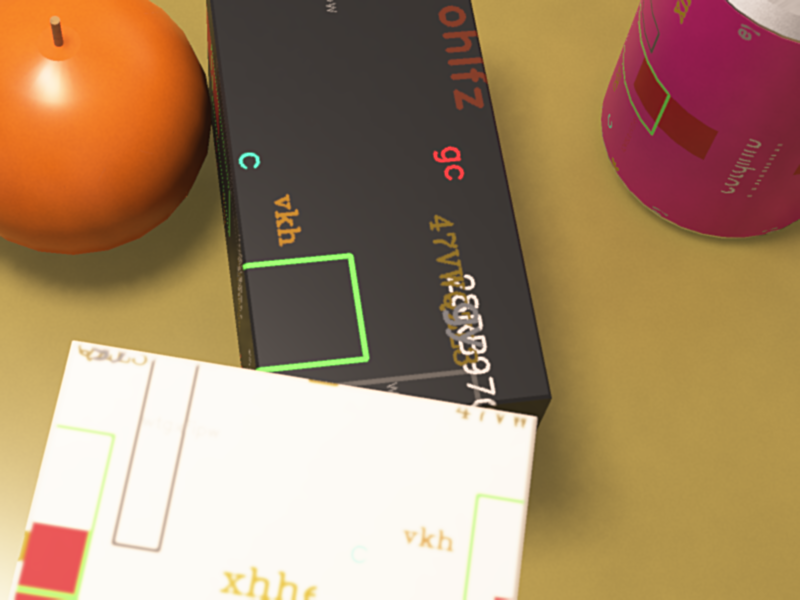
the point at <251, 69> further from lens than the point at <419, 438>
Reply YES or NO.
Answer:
YES.
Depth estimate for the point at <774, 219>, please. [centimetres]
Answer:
48.2 centimetres.
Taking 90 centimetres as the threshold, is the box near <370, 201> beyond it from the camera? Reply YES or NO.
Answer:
NO.
